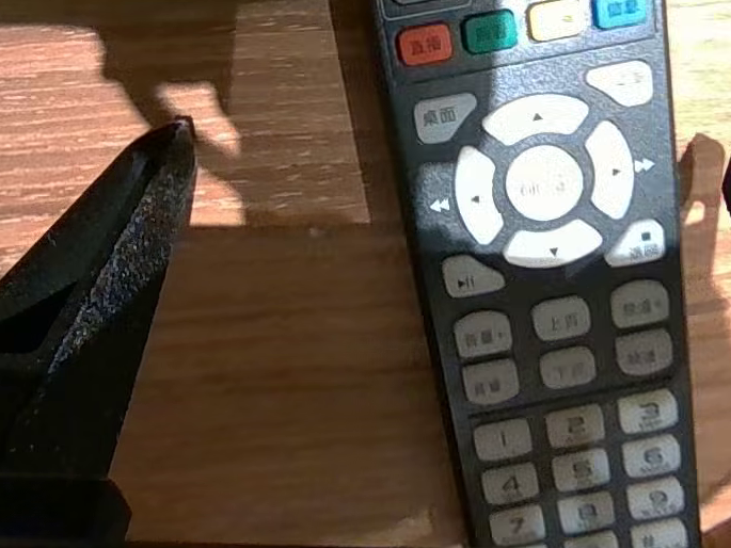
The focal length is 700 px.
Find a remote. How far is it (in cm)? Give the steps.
Location: (522, 44)
Opposite edges: (414, 263), (677, 244)
Apparent span = sqrt((677 - 414)**2 + (263 - 244)**2) = 264 px
Actual span ~ 4.7 cm
Depth = focal length * actual span / apparent span = 700 * 4.7 / 264 = 12.5 cm
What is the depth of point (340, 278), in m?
0.14
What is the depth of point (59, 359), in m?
0.07
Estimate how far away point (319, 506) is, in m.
0.16
